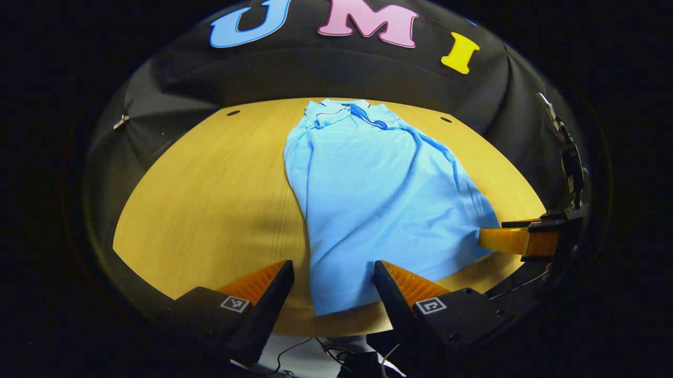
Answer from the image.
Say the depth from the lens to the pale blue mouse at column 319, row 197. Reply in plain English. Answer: I don't see a pale blue mouse.
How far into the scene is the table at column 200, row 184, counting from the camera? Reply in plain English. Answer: Roughly 20.8 cm from the viewpoint.
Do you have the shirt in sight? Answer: Yes.
